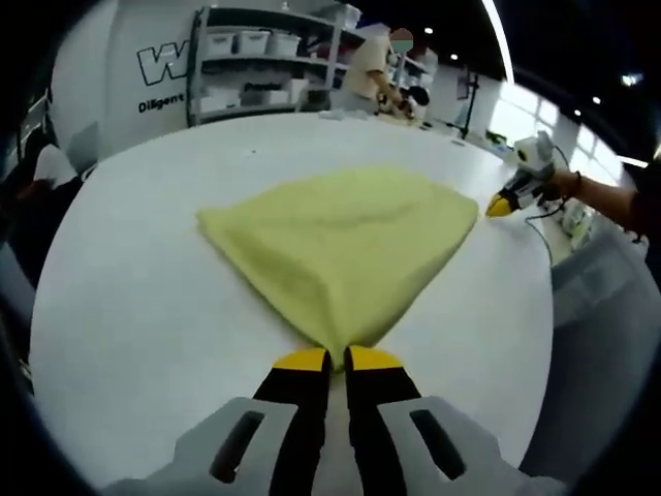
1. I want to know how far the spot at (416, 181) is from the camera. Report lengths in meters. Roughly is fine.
0.36 meters.
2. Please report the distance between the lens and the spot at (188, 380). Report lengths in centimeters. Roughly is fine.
10 centimeters.
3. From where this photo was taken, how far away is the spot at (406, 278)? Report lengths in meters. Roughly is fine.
0.18 meters.
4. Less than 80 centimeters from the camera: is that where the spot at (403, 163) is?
Yes.
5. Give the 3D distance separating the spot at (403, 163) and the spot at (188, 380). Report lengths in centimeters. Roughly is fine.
53 centimeters.
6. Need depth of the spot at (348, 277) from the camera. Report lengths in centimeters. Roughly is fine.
16 centimeters.
